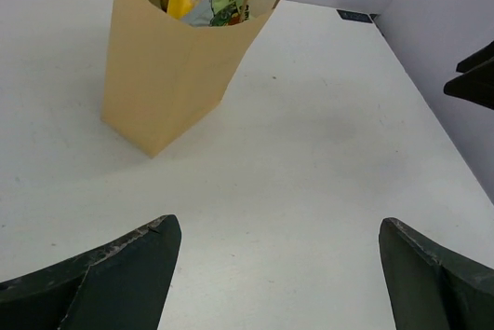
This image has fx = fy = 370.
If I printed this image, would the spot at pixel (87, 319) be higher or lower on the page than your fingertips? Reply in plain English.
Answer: The spot at pixel (87, 319) is lower in the image.
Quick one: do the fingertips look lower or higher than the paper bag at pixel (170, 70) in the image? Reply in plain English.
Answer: The fingertips are lower in the image.
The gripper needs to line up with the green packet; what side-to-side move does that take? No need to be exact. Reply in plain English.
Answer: 6 cm to the left, more or less.
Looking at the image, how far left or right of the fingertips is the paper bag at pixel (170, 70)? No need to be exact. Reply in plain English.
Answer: About 11 cm to the left.
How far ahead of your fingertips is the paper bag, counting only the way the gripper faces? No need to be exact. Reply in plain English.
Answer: About 22 cm.
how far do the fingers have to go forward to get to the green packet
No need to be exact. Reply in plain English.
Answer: Still 24 cm.
